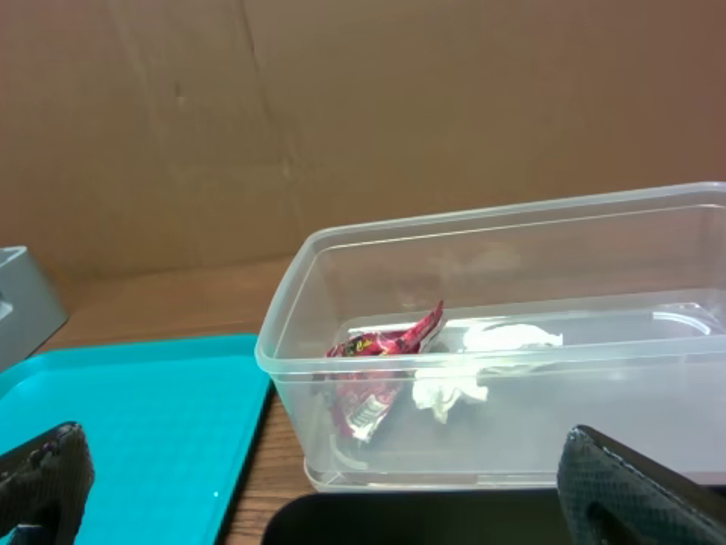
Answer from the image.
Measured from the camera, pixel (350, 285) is 17.1in away.
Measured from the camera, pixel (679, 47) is 20.3in away.
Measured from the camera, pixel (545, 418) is 10.4in away.
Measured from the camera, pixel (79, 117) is 23.0in away.
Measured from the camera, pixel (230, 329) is 20.1in away.
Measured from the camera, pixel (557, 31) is 20.2in away.
